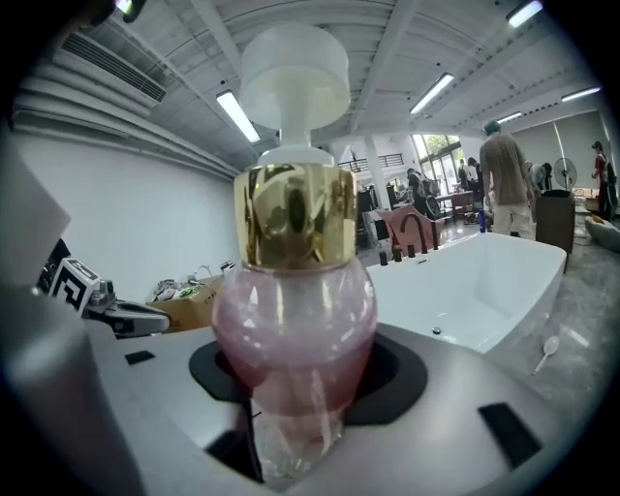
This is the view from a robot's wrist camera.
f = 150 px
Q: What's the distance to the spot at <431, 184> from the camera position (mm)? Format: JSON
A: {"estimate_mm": 2525}
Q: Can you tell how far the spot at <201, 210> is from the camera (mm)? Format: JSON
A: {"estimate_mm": 2452}
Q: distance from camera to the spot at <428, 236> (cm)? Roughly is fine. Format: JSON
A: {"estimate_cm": 145}
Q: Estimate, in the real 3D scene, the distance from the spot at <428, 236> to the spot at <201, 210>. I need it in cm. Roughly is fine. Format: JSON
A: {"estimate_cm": 371}
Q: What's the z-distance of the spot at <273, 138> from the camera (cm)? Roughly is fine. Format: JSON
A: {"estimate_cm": 277}
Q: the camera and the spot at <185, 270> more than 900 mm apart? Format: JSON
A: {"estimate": true}
